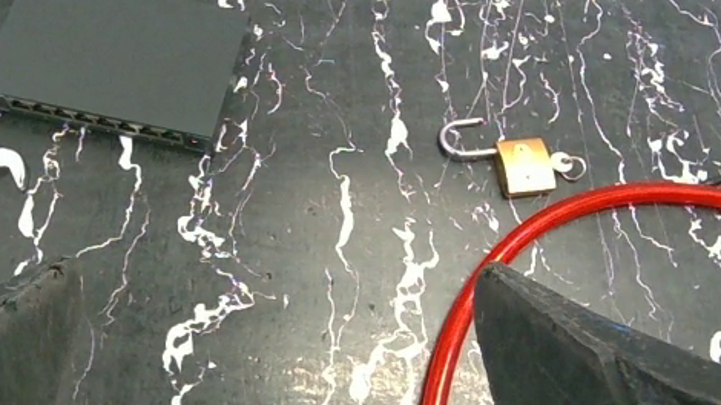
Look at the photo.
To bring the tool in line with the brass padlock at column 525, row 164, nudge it right.
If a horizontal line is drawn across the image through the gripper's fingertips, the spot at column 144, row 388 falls below it.
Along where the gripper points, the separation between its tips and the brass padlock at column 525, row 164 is 20.1 centimetres.
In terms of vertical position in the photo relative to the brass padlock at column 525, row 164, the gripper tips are further down.
